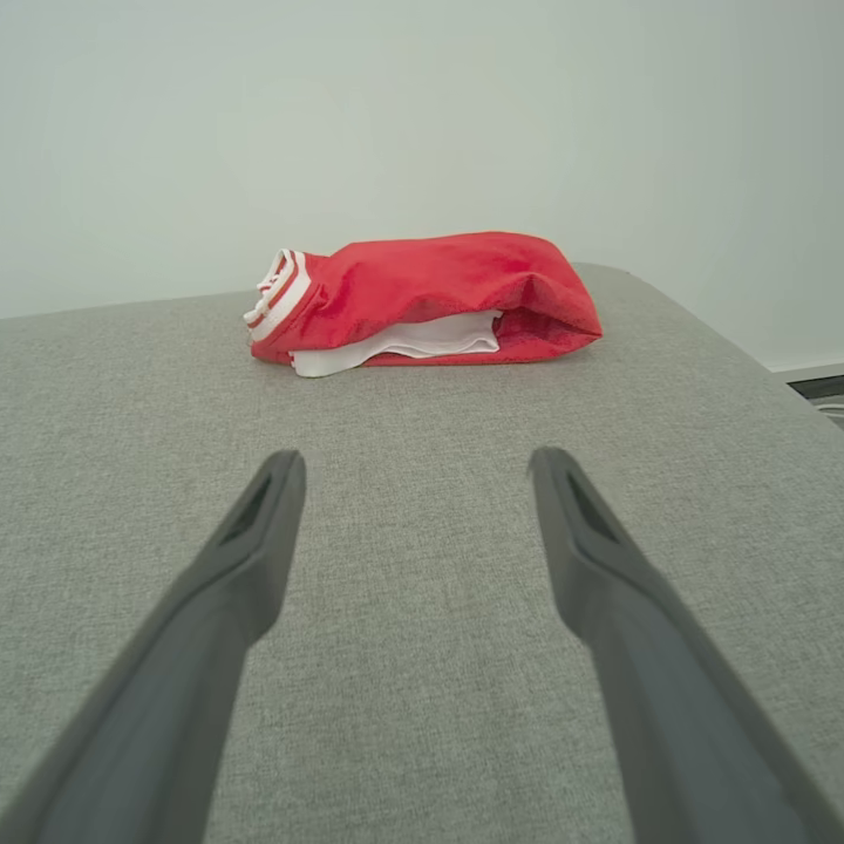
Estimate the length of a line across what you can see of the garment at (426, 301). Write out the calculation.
True span ≈ 19.3 cm
Edge pixels: (247, 313), (588, 292)
Span in pixels = √((588 - 247)² + (313 - 292)²) = 342 px
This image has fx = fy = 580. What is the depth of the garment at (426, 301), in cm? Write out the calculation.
Depth = focal length × true span / span in pixels = 580 × 19.3 / 342 = 32.7 cm
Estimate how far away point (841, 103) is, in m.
0.63
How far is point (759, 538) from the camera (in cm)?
23.7
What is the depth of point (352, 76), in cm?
54.1
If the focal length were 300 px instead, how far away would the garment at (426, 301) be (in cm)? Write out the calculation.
Depth = focal length × true span / span in pixels = 300 × 19.3 / 342 = 16.9 cm
